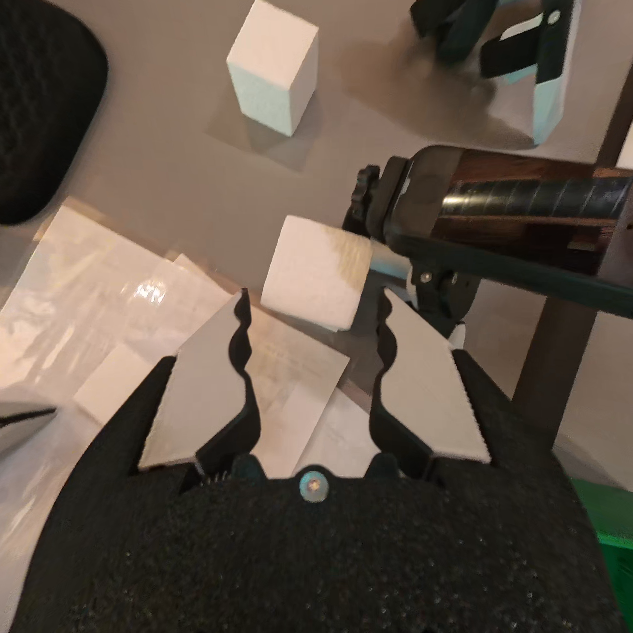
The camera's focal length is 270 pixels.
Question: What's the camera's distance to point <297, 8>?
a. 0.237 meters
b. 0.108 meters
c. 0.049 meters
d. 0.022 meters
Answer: a

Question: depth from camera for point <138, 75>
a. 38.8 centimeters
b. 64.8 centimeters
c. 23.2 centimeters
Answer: c

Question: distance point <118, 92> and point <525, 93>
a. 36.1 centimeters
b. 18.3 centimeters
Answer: a

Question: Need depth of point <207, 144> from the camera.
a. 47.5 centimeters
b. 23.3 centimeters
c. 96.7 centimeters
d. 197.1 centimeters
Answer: b

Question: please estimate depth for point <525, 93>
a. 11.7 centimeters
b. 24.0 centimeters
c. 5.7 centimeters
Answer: b

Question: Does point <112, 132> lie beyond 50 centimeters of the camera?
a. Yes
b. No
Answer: b

